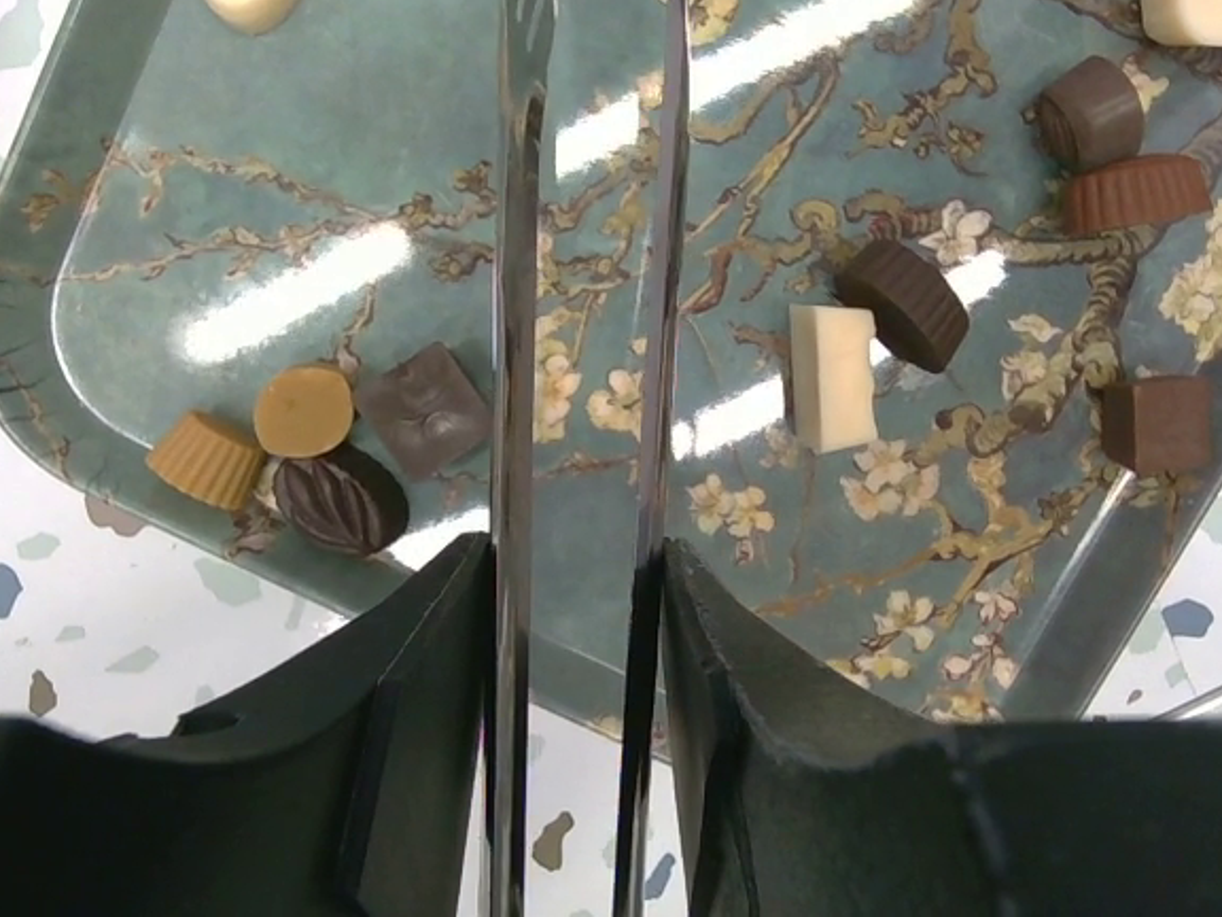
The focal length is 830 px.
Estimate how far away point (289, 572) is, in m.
0.210
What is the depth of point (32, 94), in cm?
19.1
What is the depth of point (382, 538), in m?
0.211
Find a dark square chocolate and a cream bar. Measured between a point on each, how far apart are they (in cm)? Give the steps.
Dark square chocolate: pixel (421, 410), depth ~ 20.1 cm
Cream bar: pixel (830, 376), depth ~ 20.0 cm
Difference across the image ~ 10.0 cm
Depth difference = 20.1 - 20.0 = 0.1 cm
Straight-line distance = sqrt(difference across the image**2 + depth difference**2) = sqrt(10.0**2 + 0.1**2) = 10.0 cm
